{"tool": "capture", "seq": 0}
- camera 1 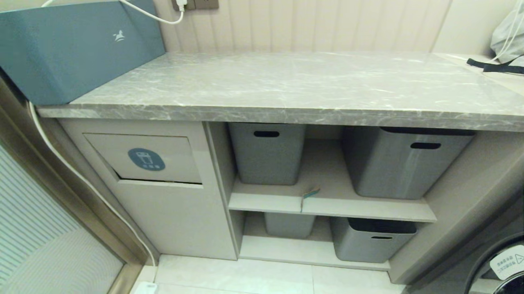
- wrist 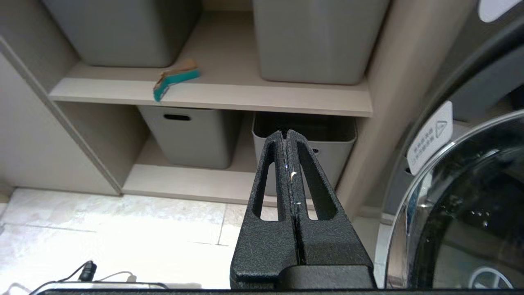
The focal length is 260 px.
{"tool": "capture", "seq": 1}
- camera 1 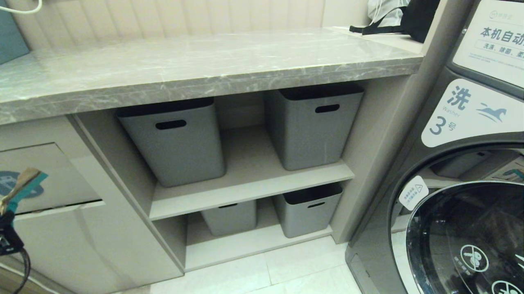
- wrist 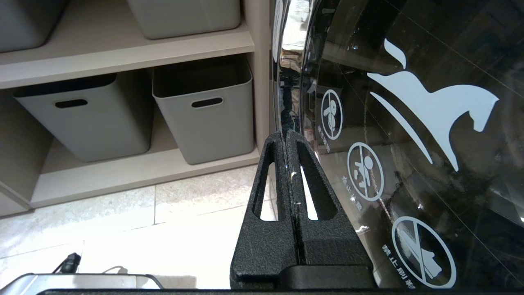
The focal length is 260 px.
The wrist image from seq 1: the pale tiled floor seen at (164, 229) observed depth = 785 mm
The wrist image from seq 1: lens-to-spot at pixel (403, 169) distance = 190 mm
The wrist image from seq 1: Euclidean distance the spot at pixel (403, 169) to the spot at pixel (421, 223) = 38 mm
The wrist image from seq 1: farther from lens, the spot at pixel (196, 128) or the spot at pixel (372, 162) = the spot at pixel (196, 128)
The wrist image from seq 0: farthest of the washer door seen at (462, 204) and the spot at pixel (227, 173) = the spot at pixel (227, 173)
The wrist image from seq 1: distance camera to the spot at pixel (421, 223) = 183 mm
